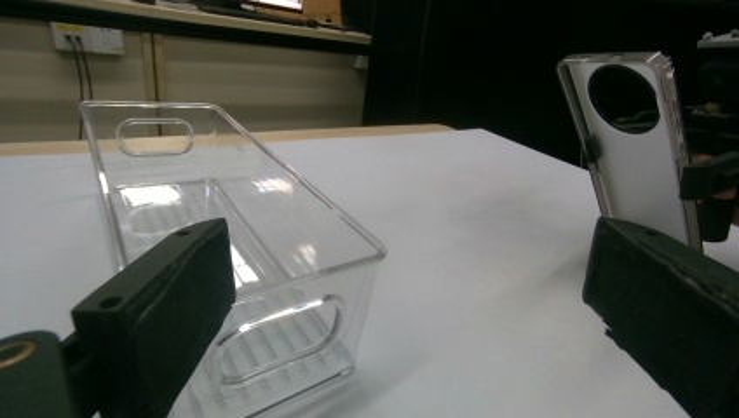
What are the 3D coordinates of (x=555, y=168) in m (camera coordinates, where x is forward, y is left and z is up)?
(0.596, -0.296, 0.064)

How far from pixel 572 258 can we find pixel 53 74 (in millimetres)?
1463

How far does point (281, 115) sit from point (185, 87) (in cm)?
43.6

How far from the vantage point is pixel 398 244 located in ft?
1.02

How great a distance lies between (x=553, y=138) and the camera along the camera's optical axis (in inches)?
53.68

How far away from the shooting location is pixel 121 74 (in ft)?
4.11

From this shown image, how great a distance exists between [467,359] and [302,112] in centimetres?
173.6

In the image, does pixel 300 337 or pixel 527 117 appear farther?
pixel 527 117

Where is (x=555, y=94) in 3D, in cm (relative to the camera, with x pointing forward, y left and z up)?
(133.6, -66.4, 40.4)

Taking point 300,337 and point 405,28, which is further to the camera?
point 405,28

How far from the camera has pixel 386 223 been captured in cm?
33.9

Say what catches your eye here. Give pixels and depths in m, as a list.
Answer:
- case (631, 164): 0.271 m
- bin (243, 227): 0.291 m

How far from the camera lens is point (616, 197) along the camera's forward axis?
0.31 metres

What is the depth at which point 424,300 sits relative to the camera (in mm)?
252

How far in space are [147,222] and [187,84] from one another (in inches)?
53.21

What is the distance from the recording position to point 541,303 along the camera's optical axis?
271 millimetres

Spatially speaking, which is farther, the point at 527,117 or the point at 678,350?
the point at 527,117

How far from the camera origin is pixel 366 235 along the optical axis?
0.566 ft
